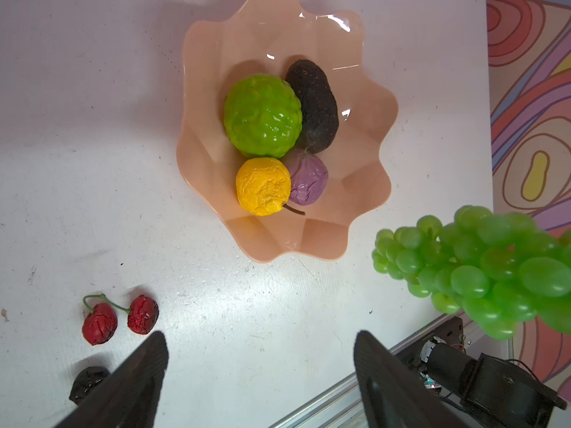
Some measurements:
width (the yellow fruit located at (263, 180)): 0.050 meters
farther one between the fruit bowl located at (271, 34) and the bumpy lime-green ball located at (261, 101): the fruit bowl
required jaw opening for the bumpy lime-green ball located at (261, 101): 0.071 meters
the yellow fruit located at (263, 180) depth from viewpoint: 0.213 meters
